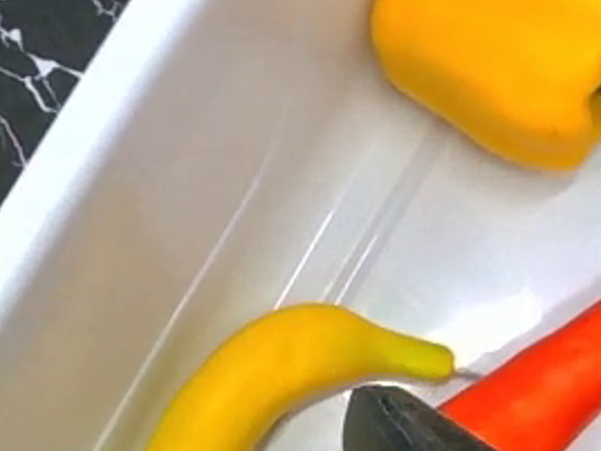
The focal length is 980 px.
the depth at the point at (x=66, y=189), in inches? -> The point at (x=66, y=189) sits 8.6 inches from the camera.
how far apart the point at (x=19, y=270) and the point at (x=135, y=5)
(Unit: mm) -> The 3D distance between the point at (x=19, y=270) and the point at (x=135, y=5) comes to 68 millimeters.
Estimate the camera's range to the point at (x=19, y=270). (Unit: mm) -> Along the camera's viewing axis, the point at (x=19, y=270) is 215 millimeters out.
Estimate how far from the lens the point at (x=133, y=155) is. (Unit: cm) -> Along the camera's viewing axis, the point at (x=133, y=155) is 23.4 centimeters out.
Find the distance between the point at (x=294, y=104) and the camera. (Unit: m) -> The range from the camera to the point at (x=294, y=104) is 0.328 meters.
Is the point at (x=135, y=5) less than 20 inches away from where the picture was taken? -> Yes
